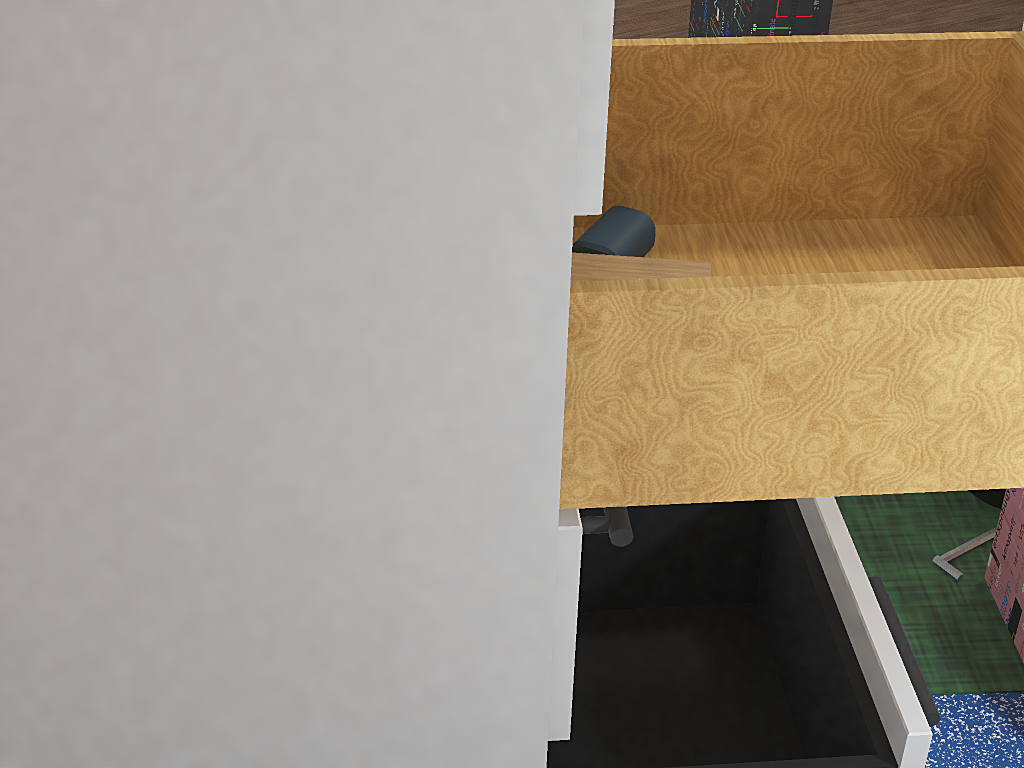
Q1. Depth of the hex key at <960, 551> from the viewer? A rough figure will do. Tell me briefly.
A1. Around 1060 millimeters.

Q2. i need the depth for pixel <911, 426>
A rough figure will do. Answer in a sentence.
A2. It's 652 millimeters away.

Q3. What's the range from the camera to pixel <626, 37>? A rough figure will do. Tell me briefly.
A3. Estimated at 3652 millimeters.

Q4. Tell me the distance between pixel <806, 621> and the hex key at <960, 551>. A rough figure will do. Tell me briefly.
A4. Around 214 millimeters, point to point.

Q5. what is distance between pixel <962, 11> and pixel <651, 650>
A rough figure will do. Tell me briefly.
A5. Estimated: 3183 millimeters.

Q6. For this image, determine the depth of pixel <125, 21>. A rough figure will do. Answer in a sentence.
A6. Pixel <125, 21> sits about 512 millimeters away.

